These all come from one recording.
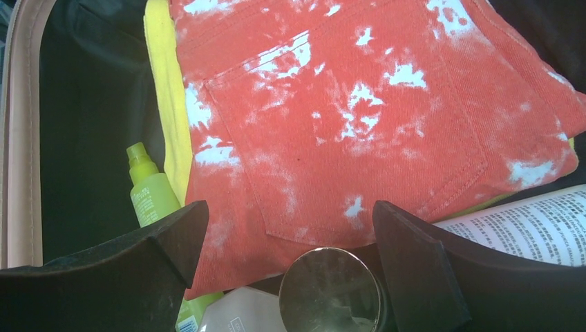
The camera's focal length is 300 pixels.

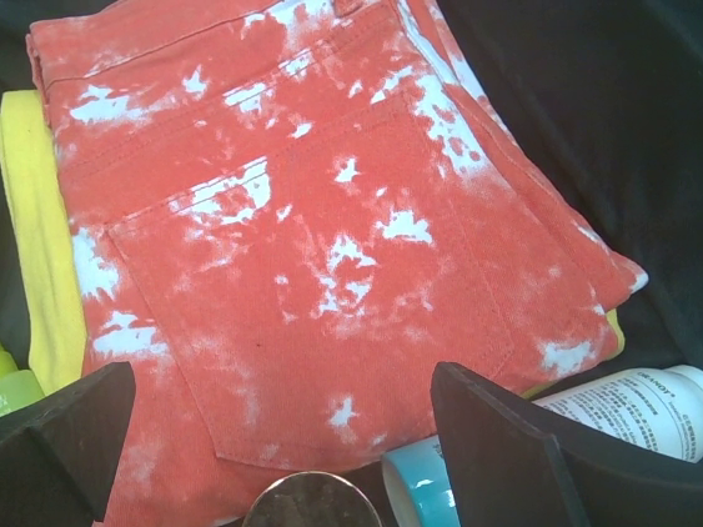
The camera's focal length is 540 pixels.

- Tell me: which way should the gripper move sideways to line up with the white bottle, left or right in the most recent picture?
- right
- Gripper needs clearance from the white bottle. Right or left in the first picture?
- left
